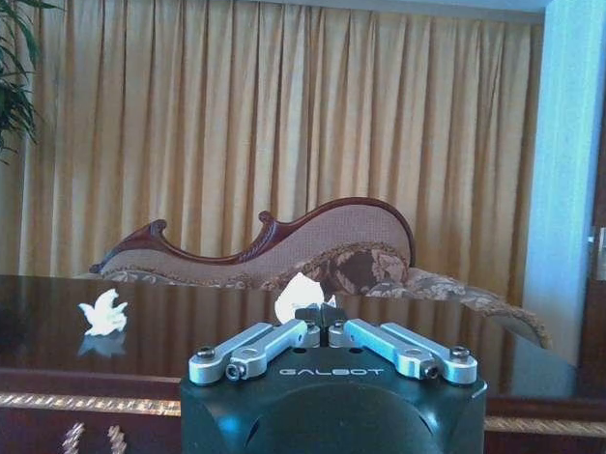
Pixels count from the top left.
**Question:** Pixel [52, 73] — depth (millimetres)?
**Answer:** 2423 mm, roughly.

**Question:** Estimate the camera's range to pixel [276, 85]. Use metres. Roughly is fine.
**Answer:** About 2.47 m.

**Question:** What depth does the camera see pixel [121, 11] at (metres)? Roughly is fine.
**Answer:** Maybe 2.43 m.

